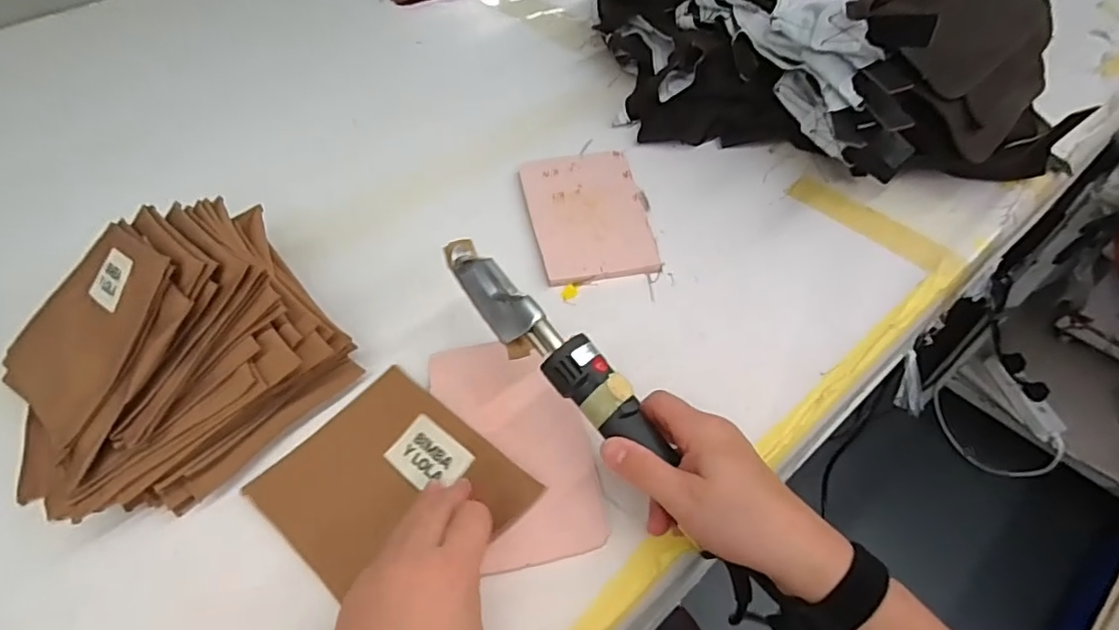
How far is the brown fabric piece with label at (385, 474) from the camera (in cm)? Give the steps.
Endpoints: (307, 563), (471, 427)
True span ≈ 14.9 cm
Span in pixels = sqrt((471 - 307)^2 + (563 - 427)^2) = 213 px
Focal length ≈ 570 px
Distance = focal length * true span / span in pixels = 570 * 14.9 / 213 = 39.9 cm
